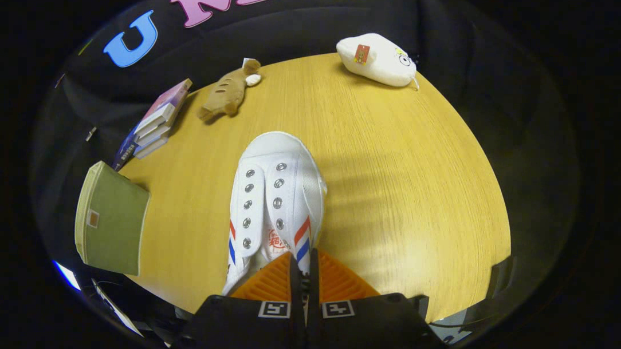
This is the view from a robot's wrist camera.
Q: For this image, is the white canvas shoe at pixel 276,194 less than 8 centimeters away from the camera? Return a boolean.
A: False
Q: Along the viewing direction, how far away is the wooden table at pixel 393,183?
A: 24.7 centimeters
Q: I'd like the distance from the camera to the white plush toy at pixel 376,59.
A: 28.4 centimeters
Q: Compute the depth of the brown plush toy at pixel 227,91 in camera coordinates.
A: 39.0 centimeters
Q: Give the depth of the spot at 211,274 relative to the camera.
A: 22.4 centimeters
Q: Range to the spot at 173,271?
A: 23.5 centimeters
